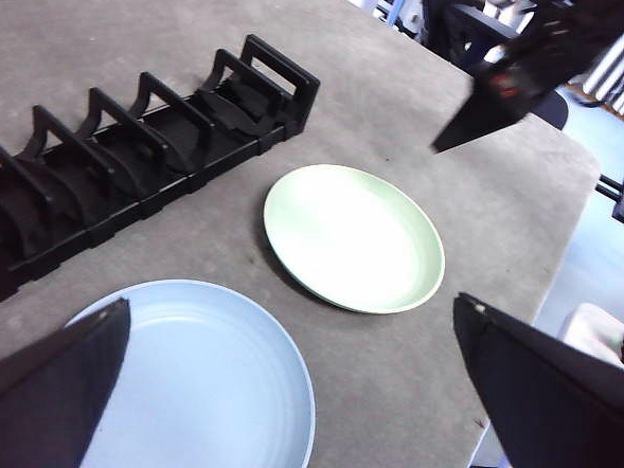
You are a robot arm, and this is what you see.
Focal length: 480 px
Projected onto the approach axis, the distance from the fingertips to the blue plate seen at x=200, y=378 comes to 19.4 cm.
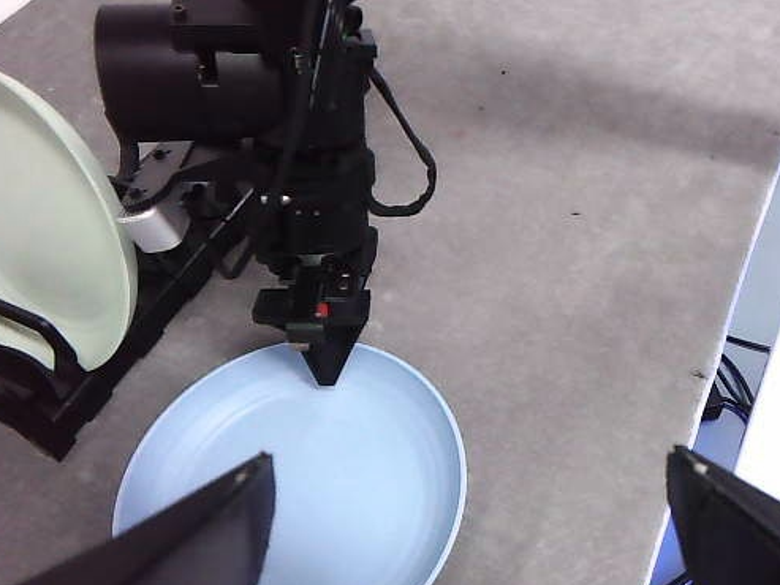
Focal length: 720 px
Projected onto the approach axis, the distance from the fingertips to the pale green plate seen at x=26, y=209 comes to 33.6 cm.
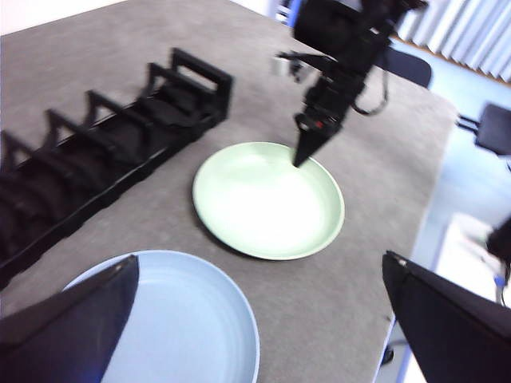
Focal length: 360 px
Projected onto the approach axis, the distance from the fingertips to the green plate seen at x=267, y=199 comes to 35.8 cm.
